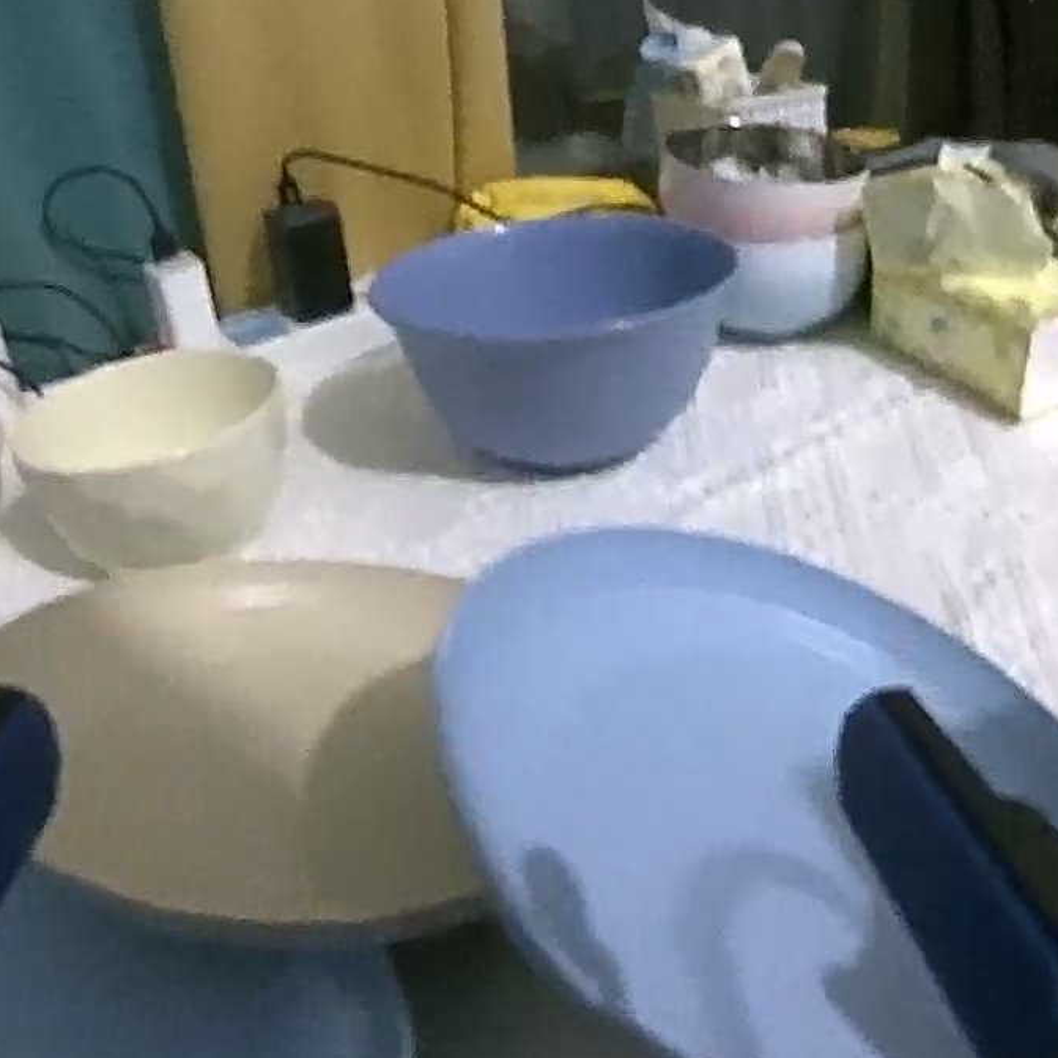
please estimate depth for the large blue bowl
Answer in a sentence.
The camera is 0.357 m from the large blue bowl.

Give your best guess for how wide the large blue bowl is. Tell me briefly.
0.128 m or so.

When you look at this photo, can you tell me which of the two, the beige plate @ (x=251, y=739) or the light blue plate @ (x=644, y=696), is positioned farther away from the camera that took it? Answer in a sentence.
The beige plate is further away.

